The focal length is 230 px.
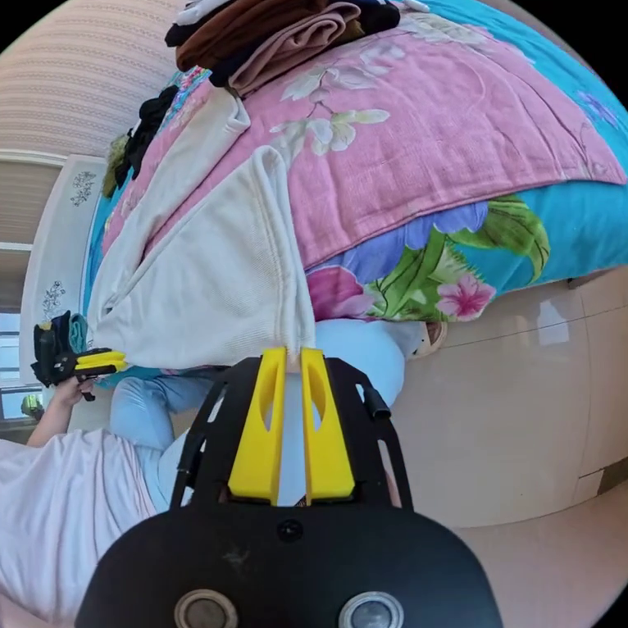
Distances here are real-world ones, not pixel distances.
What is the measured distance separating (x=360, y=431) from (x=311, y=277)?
6.87 inches

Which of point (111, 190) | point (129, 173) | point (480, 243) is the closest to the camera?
point (480, 243)

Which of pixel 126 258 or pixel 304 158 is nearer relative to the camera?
pixel 304 158

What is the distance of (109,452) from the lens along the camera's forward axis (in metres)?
0.21

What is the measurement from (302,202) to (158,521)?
244 mm

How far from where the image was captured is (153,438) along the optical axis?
392mm

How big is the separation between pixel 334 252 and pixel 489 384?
1.952 feet

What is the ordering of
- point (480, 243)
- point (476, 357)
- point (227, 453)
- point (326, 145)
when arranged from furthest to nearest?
point (476, 357) → point (326, 145) → point (480, 243) → point (227, 453)

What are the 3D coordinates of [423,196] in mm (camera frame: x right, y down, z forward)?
(84, -91, 156)

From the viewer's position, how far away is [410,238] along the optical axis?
173 millimetres

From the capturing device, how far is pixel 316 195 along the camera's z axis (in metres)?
0.21

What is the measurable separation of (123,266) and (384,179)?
662mm

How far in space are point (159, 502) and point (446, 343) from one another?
2.347ft

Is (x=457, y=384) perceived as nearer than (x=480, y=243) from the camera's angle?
No

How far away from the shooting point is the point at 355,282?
0.21m

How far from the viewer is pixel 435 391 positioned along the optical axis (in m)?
0.57

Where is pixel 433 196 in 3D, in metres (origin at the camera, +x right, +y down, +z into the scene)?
(0.090, -0.091, 0.153)

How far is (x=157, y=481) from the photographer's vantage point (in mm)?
211

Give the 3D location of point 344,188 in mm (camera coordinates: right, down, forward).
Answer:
(28, -110, 189)

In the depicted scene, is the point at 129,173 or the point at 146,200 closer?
the point at 146,200

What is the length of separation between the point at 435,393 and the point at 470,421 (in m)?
0.13

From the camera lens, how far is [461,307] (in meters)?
0.21

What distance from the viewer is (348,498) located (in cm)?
5.1
